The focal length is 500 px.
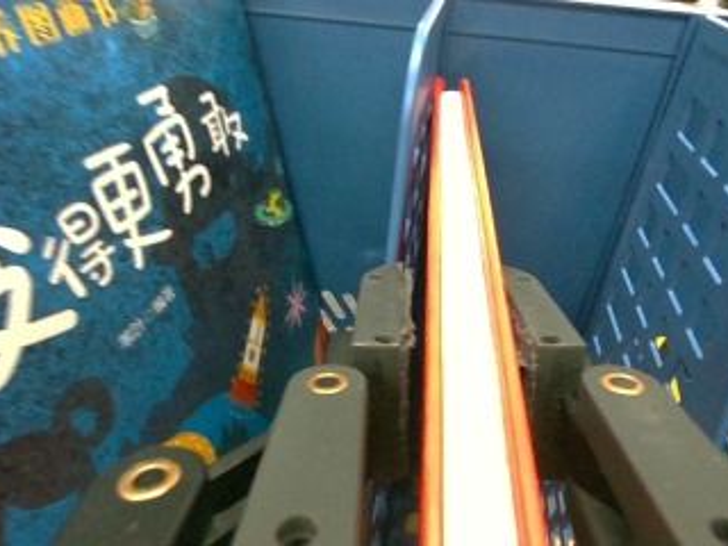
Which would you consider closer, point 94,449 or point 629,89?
point 94,449

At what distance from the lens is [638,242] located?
0.172 m

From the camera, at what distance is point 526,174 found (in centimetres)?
18.9

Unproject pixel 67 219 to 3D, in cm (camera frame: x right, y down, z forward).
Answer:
(-6.3, -1.1, 10.9)

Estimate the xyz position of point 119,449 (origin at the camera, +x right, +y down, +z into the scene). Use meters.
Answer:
(-0.060, 0.043, 0.125)

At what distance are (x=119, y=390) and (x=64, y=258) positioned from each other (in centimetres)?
3.6

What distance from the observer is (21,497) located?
0.334 ft

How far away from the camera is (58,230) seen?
10.8cm

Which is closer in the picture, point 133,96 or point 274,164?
point 133,96

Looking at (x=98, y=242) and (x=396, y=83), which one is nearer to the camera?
(x=98, y=242)

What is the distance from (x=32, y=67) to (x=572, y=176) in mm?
168

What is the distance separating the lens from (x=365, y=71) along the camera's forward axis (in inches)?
7.06

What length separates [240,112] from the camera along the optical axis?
0.563 ft

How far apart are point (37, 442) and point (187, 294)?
0.178ft

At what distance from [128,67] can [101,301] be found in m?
0.057

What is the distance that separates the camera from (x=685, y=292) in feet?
0.441

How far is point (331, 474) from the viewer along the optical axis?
5.3 centimetres
